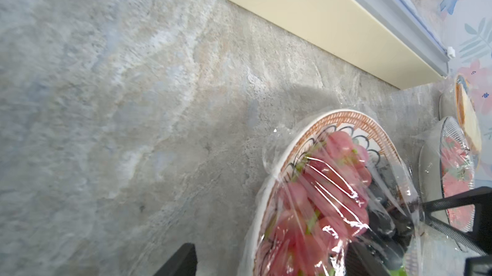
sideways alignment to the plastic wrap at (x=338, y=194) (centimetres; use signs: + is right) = +4.1
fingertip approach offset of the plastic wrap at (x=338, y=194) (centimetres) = 4.0
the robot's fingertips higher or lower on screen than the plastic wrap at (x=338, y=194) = lower
